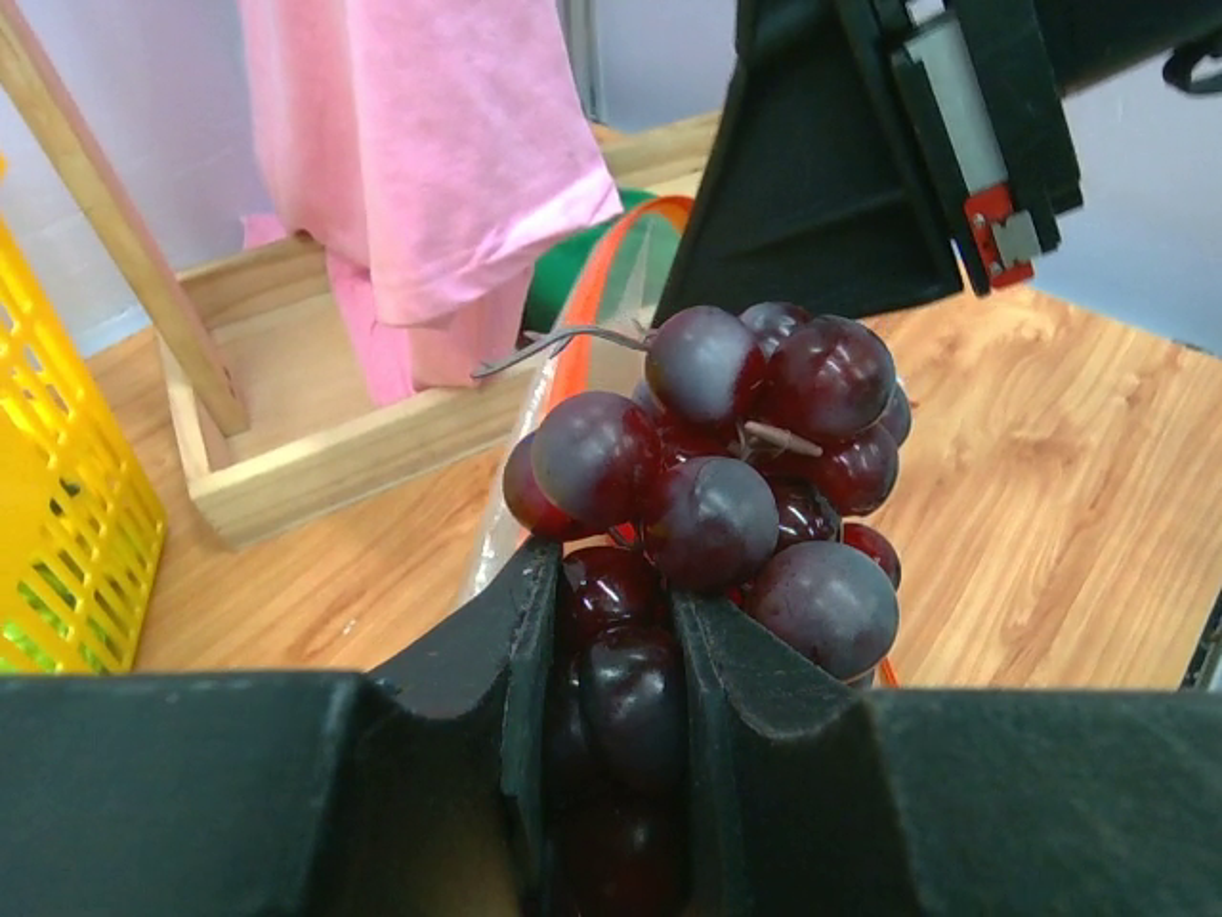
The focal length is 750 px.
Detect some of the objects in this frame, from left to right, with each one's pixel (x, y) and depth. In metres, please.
- yellow plastic basket: [83, 528], 0.355 m
- wooden rack: [277, 426], 0.506 m
- pink cloth: [434, 151], 0.263 m
- green object: [556, 274], 0.511 m

